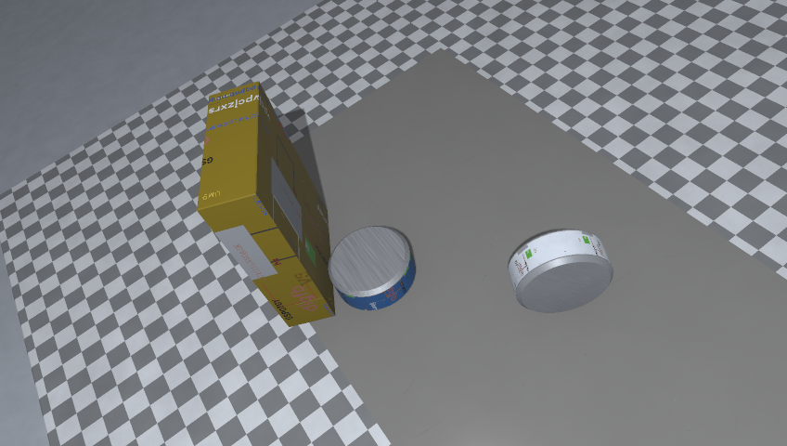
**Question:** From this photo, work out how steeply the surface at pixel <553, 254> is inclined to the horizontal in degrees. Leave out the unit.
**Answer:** 8

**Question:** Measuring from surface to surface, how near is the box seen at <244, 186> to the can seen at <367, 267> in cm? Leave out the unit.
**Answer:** 0.5

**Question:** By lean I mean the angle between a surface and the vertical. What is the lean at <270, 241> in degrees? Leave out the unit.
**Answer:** 0

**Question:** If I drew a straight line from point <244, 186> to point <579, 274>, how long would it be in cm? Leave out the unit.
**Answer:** 28.3

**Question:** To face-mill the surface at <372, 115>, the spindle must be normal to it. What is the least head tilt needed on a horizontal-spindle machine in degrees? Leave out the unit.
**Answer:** 90

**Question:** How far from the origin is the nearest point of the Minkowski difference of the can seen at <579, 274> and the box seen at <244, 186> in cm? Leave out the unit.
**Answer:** 17.8

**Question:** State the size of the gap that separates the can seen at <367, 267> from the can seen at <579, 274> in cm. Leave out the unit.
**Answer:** 10.0

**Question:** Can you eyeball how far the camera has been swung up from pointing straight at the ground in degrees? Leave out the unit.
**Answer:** 40

